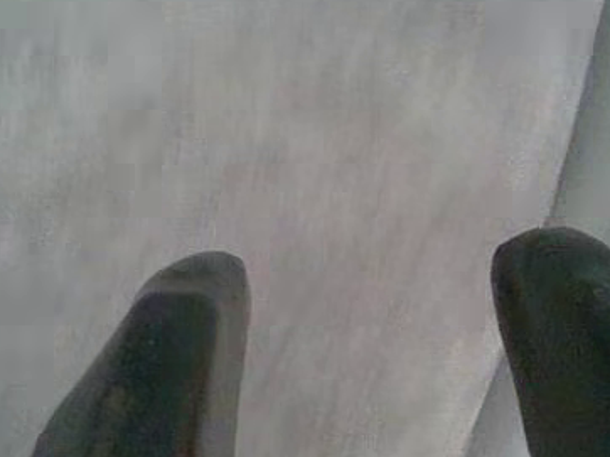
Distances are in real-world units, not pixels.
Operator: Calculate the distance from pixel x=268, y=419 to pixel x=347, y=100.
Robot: 10.8 cm
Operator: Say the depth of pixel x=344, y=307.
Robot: 22.7 cm
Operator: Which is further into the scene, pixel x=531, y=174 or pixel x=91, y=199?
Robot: Pixel x=531, y=174
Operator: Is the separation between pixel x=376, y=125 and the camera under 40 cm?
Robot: Yes
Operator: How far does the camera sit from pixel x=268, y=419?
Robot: 22.7 cm
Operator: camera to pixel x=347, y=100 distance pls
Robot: 22.3 cm
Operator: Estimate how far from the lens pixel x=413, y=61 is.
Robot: 23.2 cm
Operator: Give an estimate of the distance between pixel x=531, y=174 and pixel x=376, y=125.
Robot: 6.8 cm
